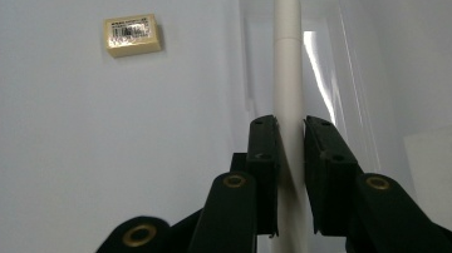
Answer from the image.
Question: Which is the closer of the two, the small cream block or the slim cream-white tube? Reply in plain English.
Answer: The nearer one is the slim cream-white tube.

Question: need distance the slim cream-white tube @ (285, 61) to the small cream block @ (132, 33)
Reply in plain English.
Answer: It comes to 12.2 centimeters.

Question: Would you mind estimating how wide the small cream block is? Reply in plain English.
Answer: The small cream block: about 3.4 centimeters.

